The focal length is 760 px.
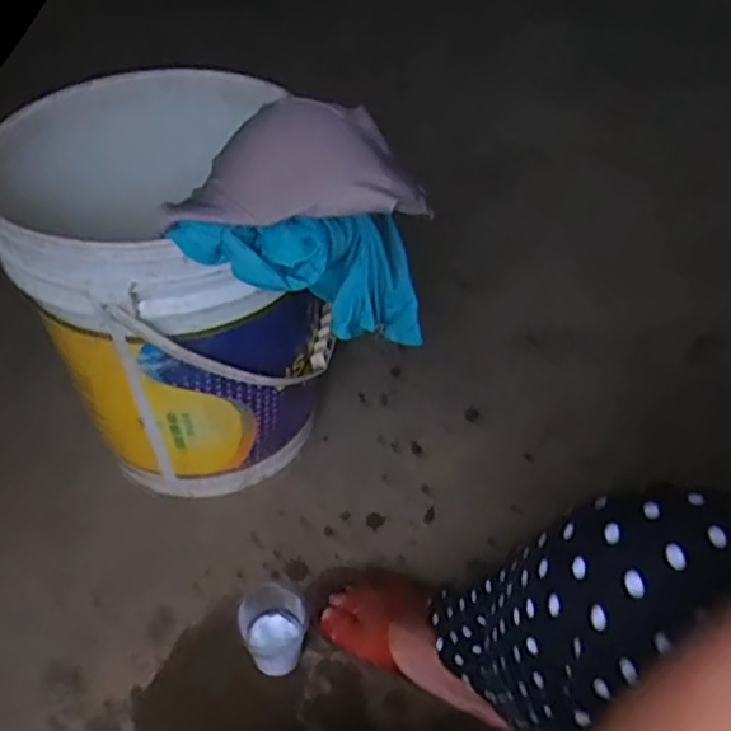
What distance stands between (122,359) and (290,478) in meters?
0.26

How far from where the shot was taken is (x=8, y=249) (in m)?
0.61

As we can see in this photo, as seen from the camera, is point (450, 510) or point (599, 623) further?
point (450, 510)

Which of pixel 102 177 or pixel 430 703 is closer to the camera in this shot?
pixel 430 703

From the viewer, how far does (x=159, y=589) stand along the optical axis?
30.25 inches

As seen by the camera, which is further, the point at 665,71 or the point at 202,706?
the point at 665,71

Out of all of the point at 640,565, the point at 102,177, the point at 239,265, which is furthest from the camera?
the point at 102,177

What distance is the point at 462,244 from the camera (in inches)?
41.53

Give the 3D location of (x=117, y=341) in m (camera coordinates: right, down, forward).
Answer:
(-0.213, -0.021, 0.650)

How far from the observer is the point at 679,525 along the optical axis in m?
0.30

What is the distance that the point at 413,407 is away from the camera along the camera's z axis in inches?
36.92

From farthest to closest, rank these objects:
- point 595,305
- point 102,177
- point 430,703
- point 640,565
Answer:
point 595,305
point 102,177
point 430,703
point 640,565

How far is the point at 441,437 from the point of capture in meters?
0.90

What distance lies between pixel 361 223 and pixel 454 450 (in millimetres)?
374

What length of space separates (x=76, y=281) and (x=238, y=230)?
14.1cm

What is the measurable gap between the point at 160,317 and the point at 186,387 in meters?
0.10

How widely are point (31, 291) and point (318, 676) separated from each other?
16.75 inches

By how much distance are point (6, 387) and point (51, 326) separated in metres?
0.26

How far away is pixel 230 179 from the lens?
590 mm

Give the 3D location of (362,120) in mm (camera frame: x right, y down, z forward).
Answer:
(-2, -196, 607)

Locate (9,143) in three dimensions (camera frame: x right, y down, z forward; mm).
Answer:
(-331, -207, 702)

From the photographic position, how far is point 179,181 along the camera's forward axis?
78.4cm

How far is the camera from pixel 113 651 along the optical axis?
2.344 feet
